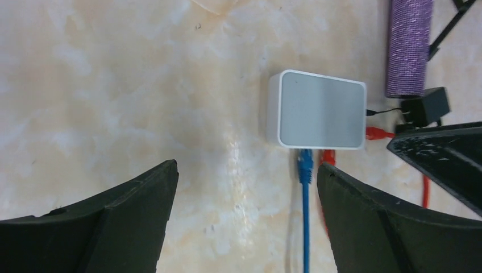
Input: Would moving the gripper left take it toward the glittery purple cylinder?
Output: nope
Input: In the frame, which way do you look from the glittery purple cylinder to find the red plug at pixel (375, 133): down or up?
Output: down
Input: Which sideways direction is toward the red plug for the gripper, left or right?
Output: right
